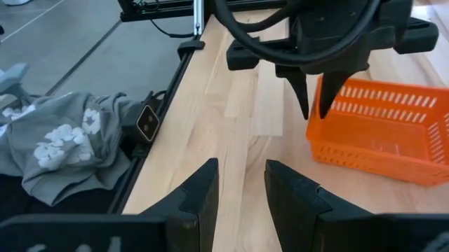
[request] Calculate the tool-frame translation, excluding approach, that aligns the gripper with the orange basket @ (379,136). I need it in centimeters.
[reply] You'd move 19.5 cm right and 6.0 cm down.
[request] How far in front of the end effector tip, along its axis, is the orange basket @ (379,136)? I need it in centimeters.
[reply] The orange basket @ (379,136): 18.0 cm.
